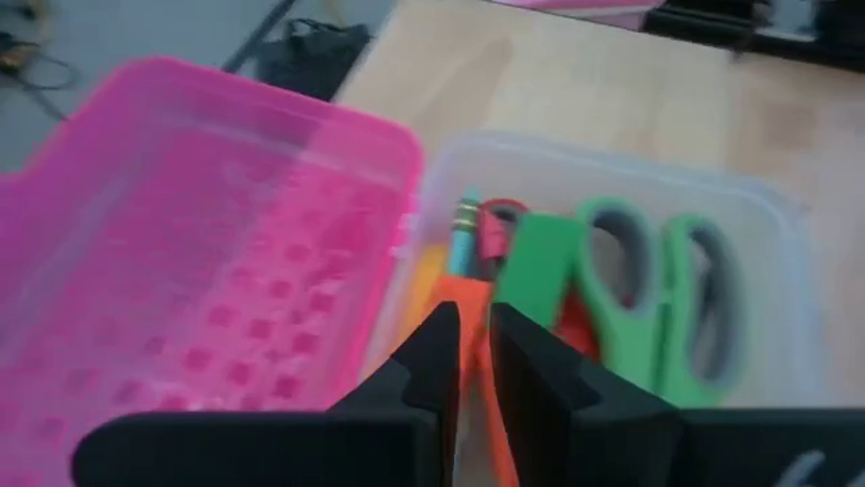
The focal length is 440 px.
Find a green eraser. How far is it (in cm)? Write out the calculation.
Position in the image: (538, 276)
Edges: (507, 257), (570, 277)
Apparent size = √((570 − 507)² + (277 − 257)²) = 66 px
Real size ≈ 2.2 cm
Distance from the camera = focal length × real size ÷ apparent size = 440 × 2.2 ÷ 66 = 14.7 cm
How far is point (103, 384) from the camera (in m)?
0.152
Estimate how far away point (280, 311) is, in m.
0.168
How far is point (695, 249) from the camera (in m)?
0.157
